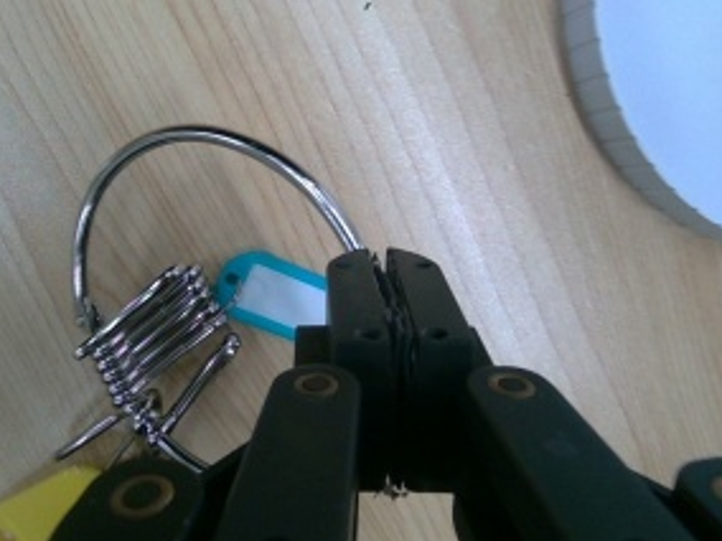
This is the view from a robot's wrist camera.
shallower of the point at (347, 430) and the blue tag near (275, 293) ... point at (347, 430)
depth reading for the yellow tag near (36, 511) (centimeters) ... 16.0
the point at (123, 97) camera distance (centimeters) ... 15.2
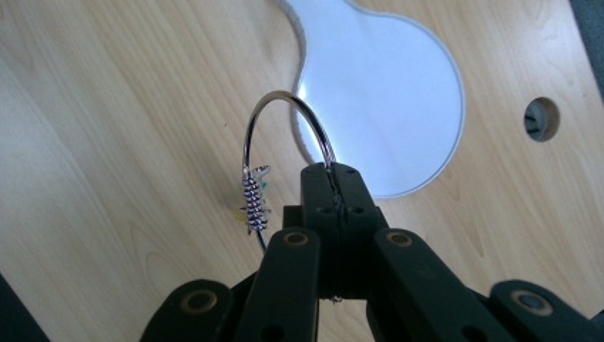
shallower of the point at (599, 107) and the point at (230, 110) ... point at (230, 110)
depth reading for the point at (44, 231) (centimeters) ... 24.3
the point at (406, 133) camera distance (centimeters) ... 29.0
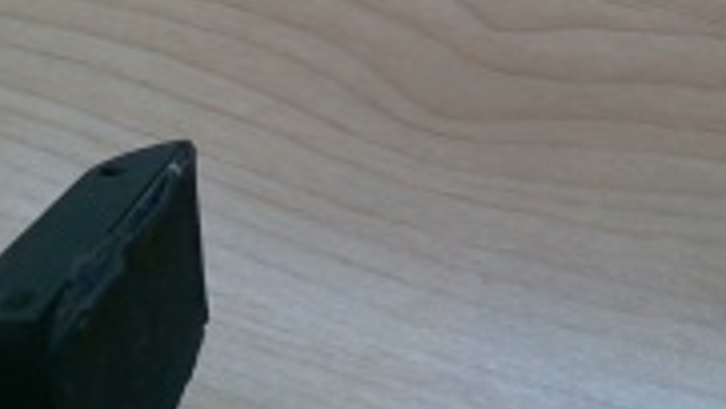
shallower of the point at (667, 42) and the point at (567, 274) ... point at (567, 274)
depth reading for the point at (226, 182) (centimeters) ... 16.7
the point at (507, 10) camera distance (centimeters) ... 18.0
